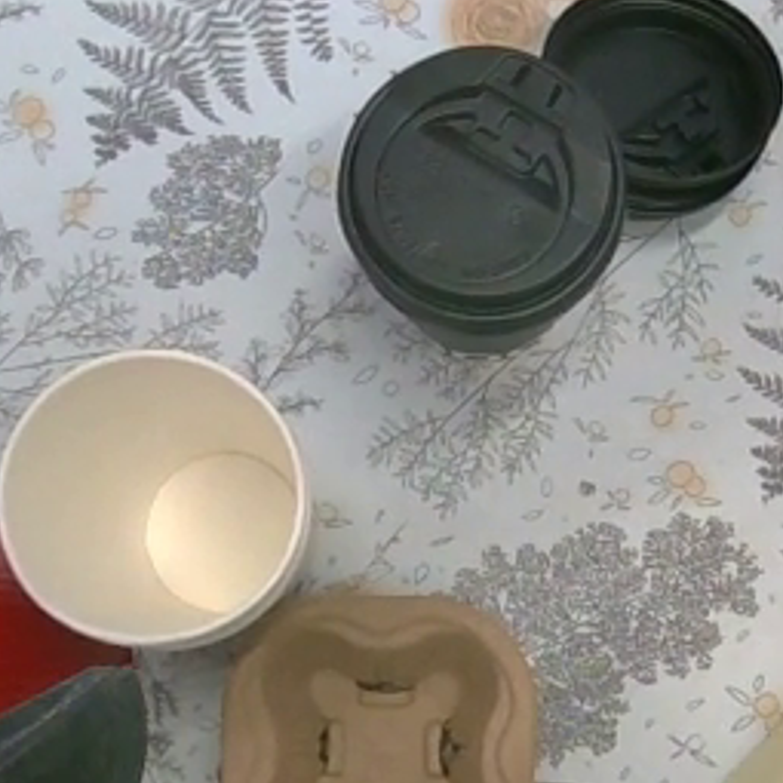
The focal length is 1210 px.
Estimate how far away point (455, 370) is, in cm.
48.0
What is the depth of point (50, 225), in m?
0.484
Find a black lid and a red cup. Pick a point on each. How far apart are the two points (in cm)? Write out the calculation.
Black lid: at (483, 164), depth ≈ 36.8 cm
Red cup: at (16, 652), depth ≈ 34.6 cm
Offset in the image plane ≈ 20.0 cm
Depth offset = 36.8 - 34.6 = 2.2 cm
Total distance = √(offset in the image plane² + depth offset²) = √(20.0² + 2.2²) = 20.1 cm
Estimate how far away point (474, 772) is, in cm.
41.5
